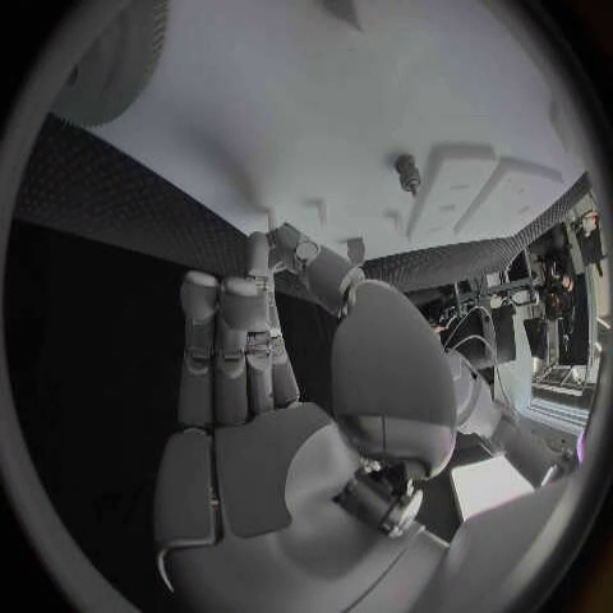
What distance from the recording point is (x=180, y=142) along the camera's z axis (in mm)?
61

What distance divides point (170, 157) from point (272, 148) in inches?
2.33

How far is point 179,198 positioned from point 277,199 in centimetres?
7.5

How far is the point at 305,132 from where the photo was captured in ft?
0.234

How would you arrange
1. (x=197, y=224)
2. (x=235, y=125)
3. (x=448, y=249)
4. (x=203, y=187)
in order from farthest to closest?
(x=448, y=249), (x=197, y=224), (x=203, y=187), (x=235, y=125)

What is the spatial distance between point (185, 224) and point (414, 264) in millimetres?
363

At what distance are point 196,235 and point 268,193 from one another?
0.293 ft

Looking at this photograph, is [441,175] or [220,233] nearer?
[441,175]

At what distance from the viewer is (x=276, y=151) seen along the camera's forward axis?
3.18 inches

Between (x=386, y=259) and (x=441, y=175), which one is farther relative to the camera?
(x=386, y=259)

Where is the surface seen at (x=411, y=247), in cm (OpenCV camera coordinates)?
(15.6, -6.8, 21.0)

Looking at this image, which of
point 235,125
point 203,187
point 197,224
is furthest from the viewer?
point 197,224

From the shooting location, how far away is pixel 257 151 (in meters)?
0.079

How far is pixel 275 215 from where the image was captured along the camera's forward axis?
13.6 centimetres

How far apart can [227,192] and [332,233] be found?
0.108 metres

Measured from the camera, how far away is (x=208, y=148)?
2.76 inches

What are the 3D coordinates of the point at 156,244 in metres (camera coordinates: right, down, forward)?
(-0.157, -0.054, 0.143)

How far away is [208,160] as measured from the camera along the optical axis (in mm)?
77

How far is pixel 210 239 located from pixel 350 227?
0.144 metres

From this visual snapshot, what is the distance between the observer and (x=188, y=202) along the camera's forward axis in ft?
0.345

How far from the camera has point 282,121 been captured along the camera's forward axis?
0.214 feet

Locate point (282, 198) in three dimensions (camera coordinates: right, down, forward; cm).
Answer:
(-1.4, -6.4, 11.9)
